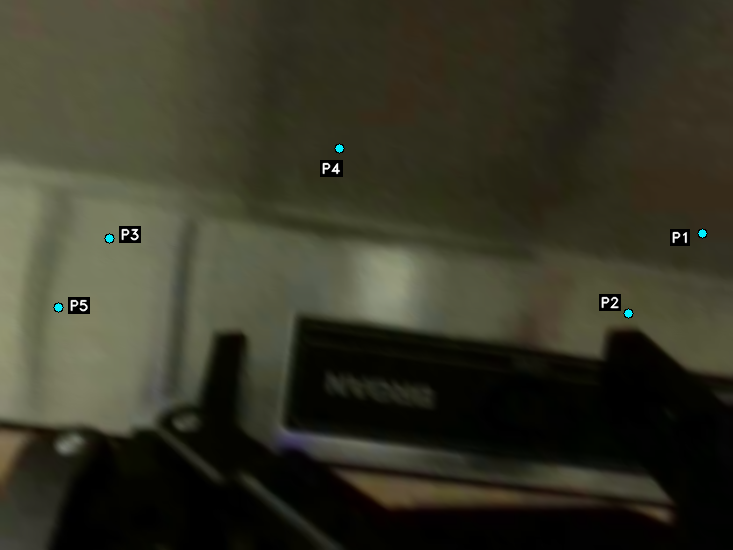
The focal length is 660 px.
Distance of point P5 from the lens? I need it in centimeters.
Somewhere near 16.1 cm.
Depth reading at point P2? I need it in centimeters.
Estimated at 19.8 cm.
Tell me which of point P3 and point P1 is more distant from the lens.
It's point P1.
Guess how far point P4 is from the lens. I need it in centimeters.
It's about 18.4 cm away.
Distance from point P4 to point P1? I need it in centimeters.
About 11.0 cm.
